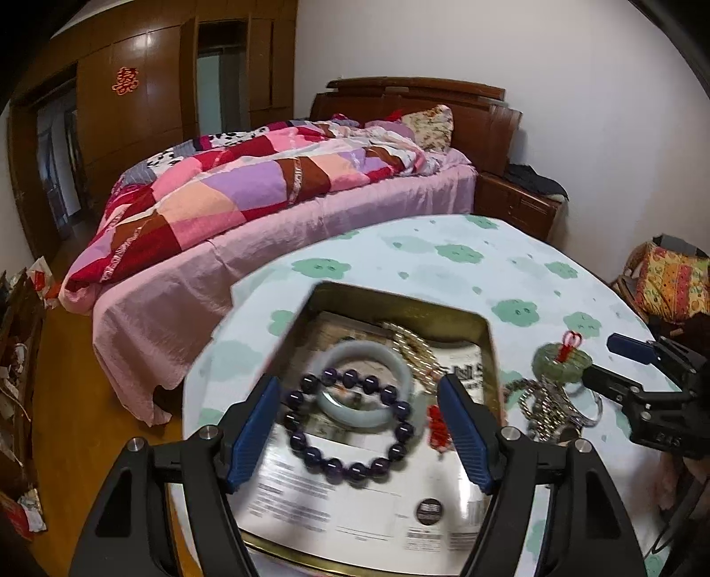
Input: how much further is the spot at pixel (538, 231) than the spot at pixel (346, 436) from the cam
Give it in millimetres. Leave out the unit.
Output: 1102
Input: Work out which of the spot at pixel (237, 431) and the spot at pixel (365, 385) is closer to the camera.
Output: spot at pixel (237, 431)
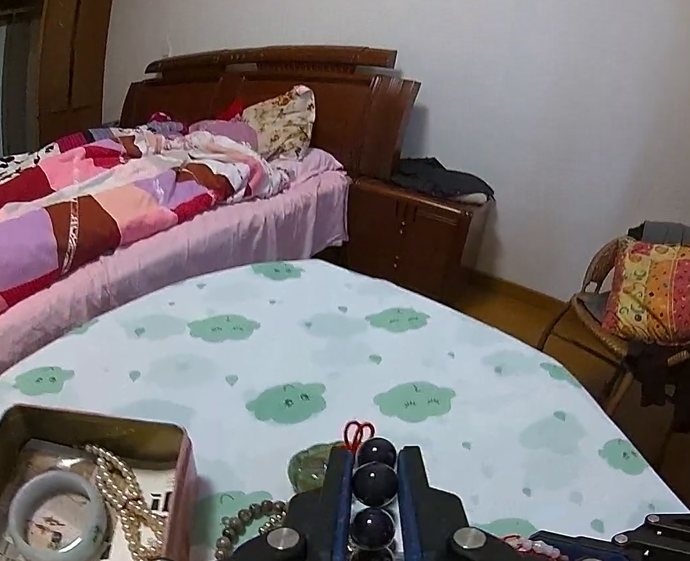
Input: how much further is the spot at pixel (356, 218) than the spot at pixel (307, 458) from the cam
Give it in millimetres. Leave out the unit.
Output: 1506
Input: Work out which of the spot at pixel (466, 256) and the spot at pixel (669, 288) is closer to the camera.
Output: spot at pixel (669, 288)
